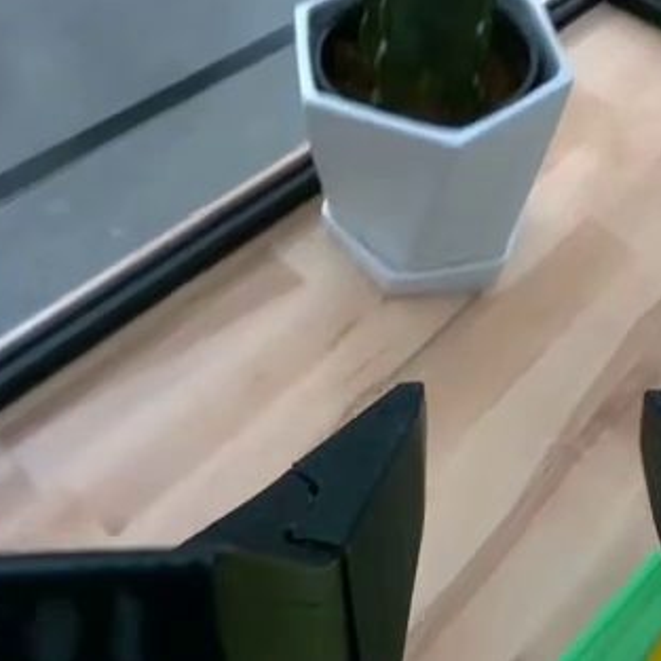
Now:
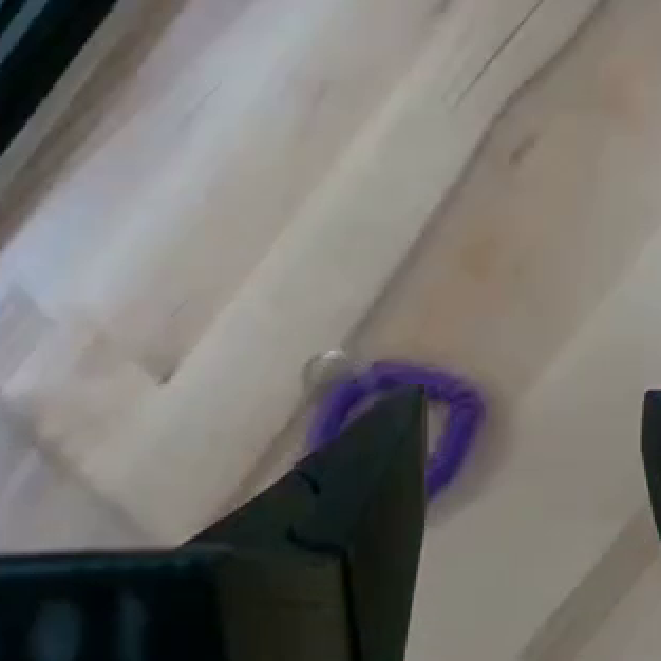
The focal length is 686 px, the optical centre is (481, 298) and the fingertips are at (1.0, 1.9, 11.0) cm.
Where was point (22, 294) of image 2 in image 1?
[22, 471]
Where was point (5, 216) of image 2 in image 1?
[24, 426]
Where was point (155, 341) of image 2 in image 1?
[113, 507]
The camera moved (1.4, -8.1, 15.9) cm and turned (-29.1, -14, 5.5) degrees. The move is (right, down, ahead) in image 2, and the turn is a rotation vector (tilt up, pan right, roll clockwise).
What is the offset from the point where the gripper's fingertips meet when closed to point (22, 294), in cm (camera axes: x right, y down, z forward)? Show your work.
In image 1: (22, 471)
Lens distortion: small
With the camera's turn undone = (22, 471) rotated by (29.1, 14, -5.5) degrees = (239, 145)
Shift in x = 239 − 22 = 217 px
Pixels from centre = 239 − 481 = -242 px
Depth = (focal length × move right − pixels from centre × move ahead) ÷ shift = (686 × 1.4 − (-242) × 15.9) ÷ 217 = (960.4 − (-3847.8)) ÷ 217 = 4808.2 ÷ 217 = 22.2 cm
Right of the camera = (x − centre x) × depth ÷ focal length = (22 − 481) × 22.2 ÷ 686 = -14.9 cm
Down from the camera = (y − centre y) × depth ÷ focal length = (294 − 298) × 22.2 ÷ 686 = -0.1 cm
From the fingertips = (right, down, depth) − fingertips = (-14.9, -0.1, 22.2) − (1.0, 1.9, 11.0) = (-15.9, -2.0, 11.2) cm
Between the fingers? no
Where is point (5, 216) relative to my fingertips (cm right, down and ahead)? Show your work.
In image 1: (24, 426)
Lens distortion: small
With the camera's turn undone = (24, 426) rotated by (29.1, 14, -5.5) degrees = (227, 106)
Shift in x = 227 − 5 = 222 px
Pixels from centre = 227 − 481 = -254 px
Depth = (focal length × move right − pixels from centre × move ahead) ÷ shift = (686 × 1.4 − (-254) × 15.9) ÷ 222 = (960.4 − (-4038.6)) ÷ 222 = 4999 ÷ 222 = 22.5 cm
Right of the camera ≈ -15.8 cm
Down from the camera ≈ -2.7 cm
From the fingertips = (right, down, depth) − fingertips = (-15.8, -2.7, 22.5) − (1.0, 1.9, 11.0) = (-16.8, -4.6, 11.5) cm
Between the fingers? no
